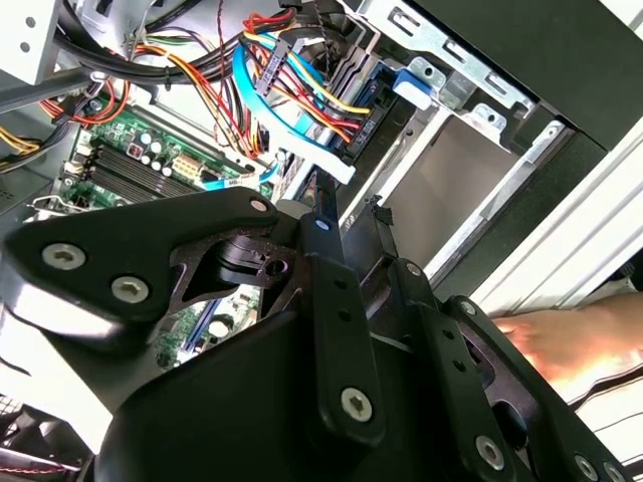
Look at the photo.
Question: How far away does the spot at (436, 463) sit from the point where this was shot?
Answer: Close to 6.8 centimetres.

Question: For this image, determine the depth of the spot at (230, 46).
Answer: That's 24.9 centimetres.

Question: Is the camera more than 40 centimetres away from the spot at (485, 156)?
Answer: no

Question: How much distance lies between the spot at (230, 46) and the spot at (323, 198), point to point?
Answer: Looks like 16.3 centimetres.

